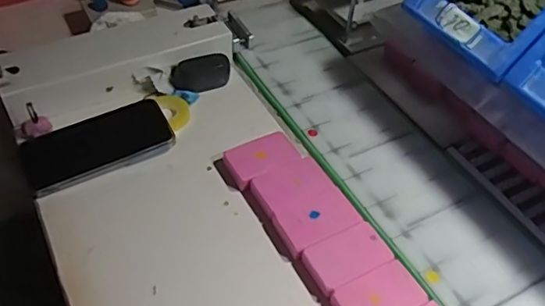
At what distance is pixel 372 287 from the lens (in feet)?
1.347

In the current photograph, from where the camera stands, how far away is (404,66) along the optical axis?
25.03 inches

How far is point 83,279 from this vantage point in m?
0.424

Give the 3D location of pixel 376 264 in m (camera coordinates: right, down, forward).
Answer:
(0.086, 0.092, 0.425)

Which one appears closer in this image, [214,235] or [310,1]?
[214,235]

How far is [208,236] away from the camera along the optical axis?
0.465 metres

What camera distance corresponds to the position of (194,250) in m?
0.458

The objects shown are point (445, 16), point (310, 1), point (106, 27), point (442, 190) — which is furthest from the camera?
point (310, 1)

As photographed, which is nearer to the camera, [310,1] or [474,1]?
[474,1]

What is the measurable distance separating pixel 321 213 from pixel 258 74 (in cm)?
22.2

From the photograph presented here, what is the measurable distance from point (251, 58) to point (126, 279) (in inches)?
12.24

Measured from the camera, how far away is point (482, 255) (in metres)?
0.449

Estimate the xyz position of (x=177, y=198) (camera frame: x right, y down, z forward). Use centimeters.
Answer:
(-8.9, 4.3, 48.3)

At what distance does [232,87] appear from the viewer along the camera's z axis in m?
0.588

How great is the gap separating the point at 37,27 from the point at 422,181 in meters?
0.560

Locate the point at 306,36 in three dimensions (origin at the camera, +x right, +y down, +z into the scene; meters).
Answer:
(0.044, -0.151, 0.662)

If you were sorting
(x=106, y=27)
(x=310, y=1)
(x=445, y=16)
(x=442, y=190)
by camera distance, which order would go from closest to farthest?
1. (x=445, y=16)
2. (x=442, y=190)
3. (x=106, y=27)
4. (x=310, y=1)

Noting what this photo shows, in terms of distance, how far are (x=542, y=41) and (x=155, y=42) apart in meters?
0.386

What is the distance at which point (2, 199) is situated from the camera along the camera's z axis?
554 mm

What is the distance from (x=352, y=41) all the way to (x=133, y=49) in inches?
11.08

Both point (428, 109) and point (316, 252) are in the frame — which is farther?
point (428, 109)

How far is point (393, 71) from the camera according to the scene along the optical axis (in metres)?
0.650

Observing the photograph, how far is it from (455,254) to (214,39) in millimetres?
349
